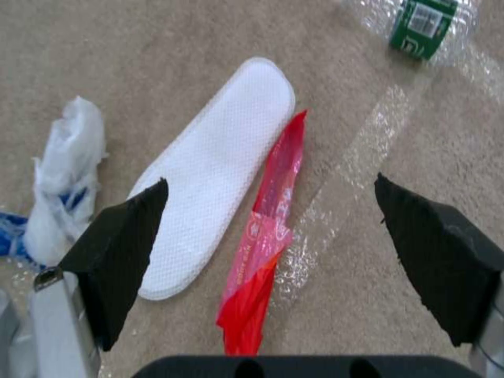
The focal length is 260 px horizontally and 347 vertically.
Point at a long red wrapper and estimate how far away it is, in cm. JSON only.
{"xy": [265, 230], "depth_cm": 27.3}
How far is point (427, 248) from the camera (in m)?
0.091
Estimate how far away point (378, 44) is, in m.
0.362
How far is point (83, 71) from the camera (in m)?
0.360
